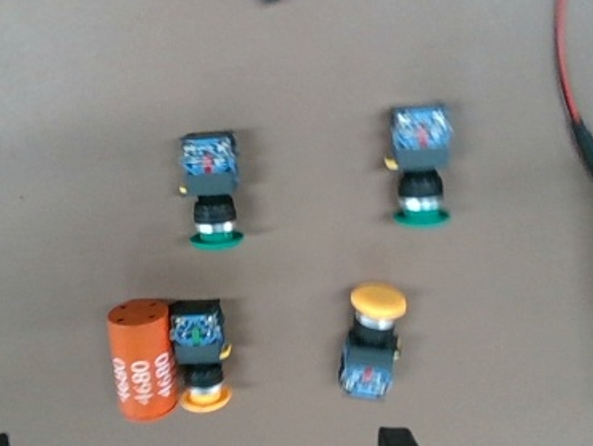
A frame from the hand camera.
A vertical line starts at the photo's centre and slides sideways. To reach a side edge without ever crossing the orange cylinder near <138, 323>, which way should it slide, right or left?
A) left B) right
Answer: B
As a shutter curtain closes across the frame starting from the right, which is hidden last, the orange cylinder near <138, 323> or the yellow-capped button near <377, 299>?
A) the yellow-capped button B) the orange cylinder
Answer: B
Judging by the camera image, is 'the gripper is not to the right of the yellow-capped button near <377, 299>' false or true?
A) false B) true
Answer: B
